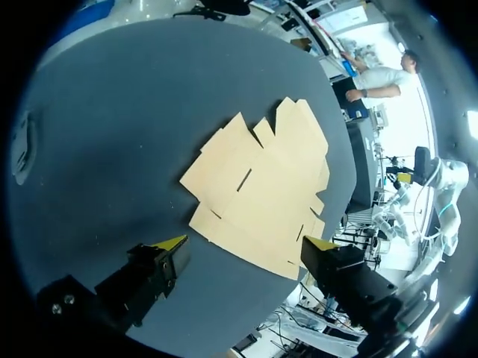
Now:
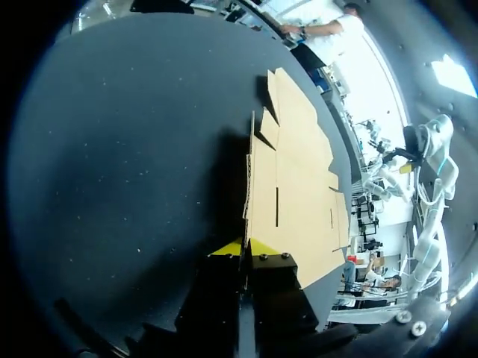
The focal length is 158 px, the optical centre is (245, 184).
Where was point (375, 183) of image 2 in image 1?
[384, 218]
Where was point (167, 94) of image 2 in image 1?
[186, 79]
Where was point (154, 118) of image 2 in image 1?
[175, 90]
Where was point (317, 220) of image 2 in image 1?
[279, 199]
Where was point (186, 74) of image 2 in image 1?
[202, 69]
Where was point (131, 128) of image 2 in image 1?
[161, 92]
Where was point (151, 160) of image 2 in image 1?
[165, 109]
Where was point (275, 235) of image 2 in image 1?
[226, 180]
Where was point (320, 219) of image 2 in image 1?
[284, 200]
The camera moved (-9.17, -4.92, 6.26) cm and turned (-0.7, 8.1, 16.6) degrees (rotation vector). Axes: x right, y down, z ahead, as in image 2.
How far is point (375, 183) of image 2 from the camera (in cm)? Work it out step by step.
In image 1: (384, 218)
Lens distortion: too large to triangulate
Depth by eye ≈ 155.5 cm
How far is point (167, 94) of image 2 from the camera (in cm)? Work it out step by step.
In image 1: (186, 79)
Lens distortion: too large to triangulate
Depth by eye ≈ 11.1 cm
